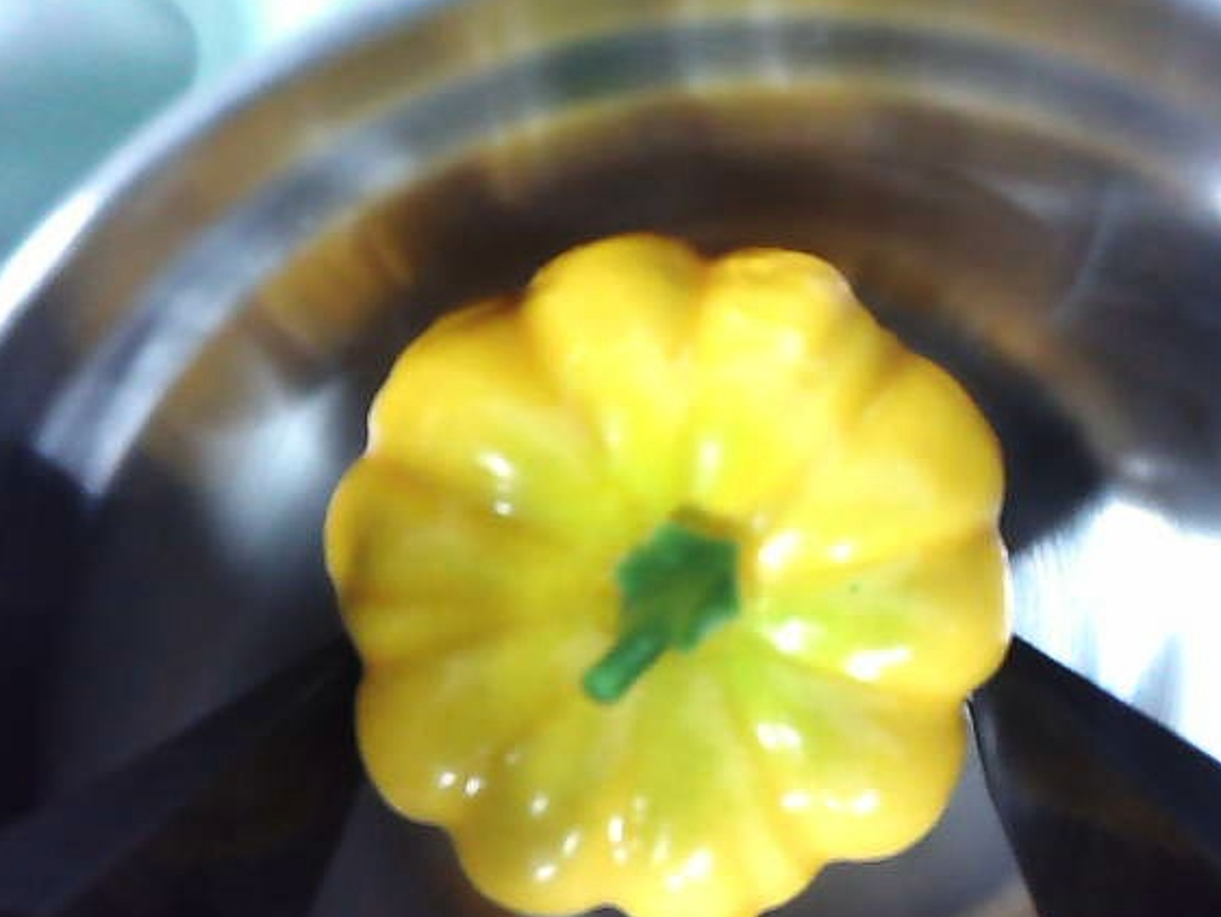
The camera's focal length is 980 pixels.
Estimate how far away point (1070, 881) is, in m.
0.10
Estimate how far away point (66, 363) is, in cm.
9.8
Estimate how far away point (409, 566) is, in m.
0.10
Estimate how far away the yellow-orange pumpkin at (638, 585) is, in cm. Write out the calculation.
True span ≈ 7.0 cm
Edges: (337, 585), (1004, 585)
Span in pixels = 1004 - 337 = 667 px
Distance = focal length × true span / span in pixels = 980 × 7.0 / 667 = 10.3 cm
